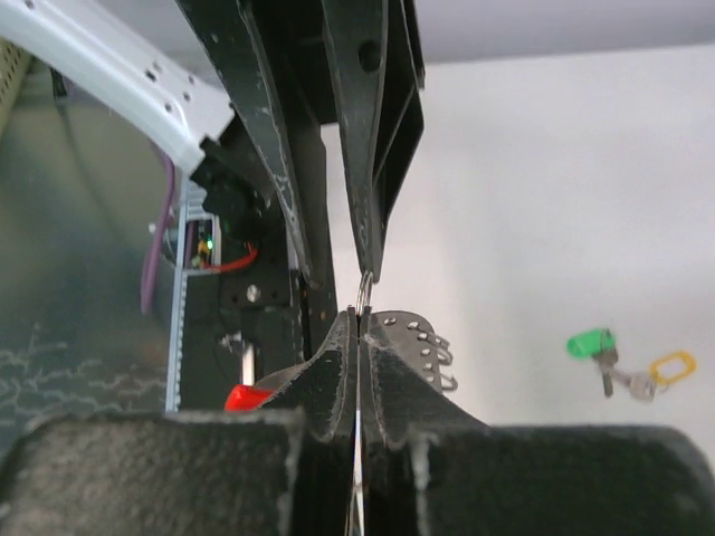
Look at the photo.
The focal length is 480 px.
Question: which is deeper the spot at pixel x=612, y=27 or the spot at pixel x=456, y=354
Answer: The spot at pixel x=612, y=27.

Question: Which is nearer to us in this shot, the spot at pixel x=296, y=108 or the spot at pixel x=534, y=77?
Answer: The spot at pixel x=296, y=108.

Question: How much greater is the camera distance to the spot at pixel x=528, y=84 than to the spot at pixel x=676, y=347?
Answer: 7.1 in.

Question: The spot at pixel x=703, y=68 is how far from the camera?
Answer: 26.0 in.

